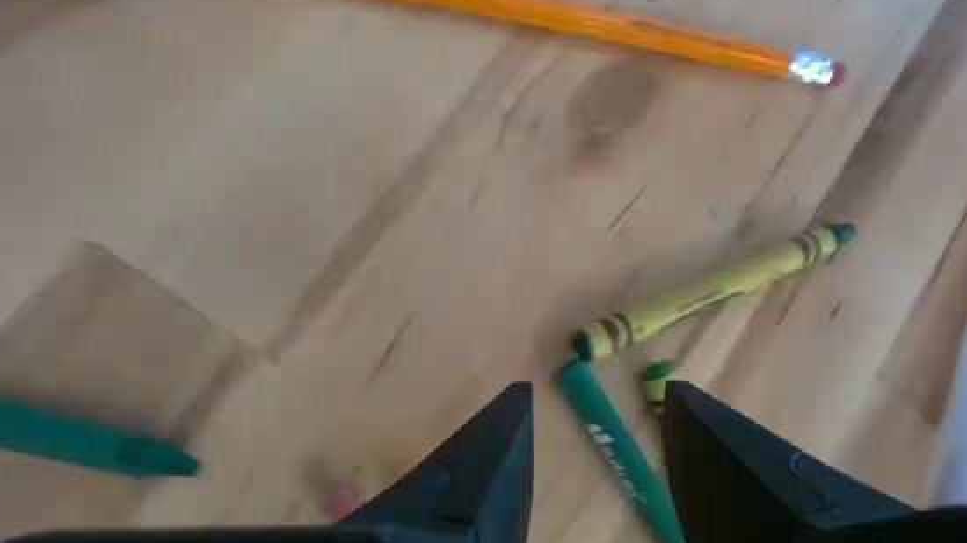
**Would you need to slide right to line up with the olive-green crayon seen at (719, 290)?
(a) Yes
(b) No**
a

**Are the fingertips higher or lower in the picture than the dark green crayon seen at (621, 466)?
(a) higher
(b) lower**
a

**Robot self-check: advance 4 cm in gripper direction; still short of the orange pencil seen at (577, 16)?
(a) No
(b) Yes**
b

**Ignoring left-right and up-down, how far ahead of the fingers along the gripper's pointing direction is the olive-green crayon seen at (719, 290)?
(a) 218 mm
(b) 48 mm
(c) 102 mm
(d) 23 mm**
b

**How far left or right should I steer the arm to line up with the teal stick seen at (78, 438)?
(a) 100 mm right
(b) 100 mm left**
b

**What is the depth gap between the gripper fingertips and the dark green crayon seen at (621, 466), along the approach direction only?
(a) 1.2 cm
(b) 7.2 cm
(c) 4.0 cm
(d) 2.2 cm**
d

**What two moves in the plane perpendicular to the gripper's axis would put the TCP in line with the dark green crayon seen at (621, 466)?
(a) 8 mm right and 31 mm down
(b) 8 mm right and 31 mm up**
a

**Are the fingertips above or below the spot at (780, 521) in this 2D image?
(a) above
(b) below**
a

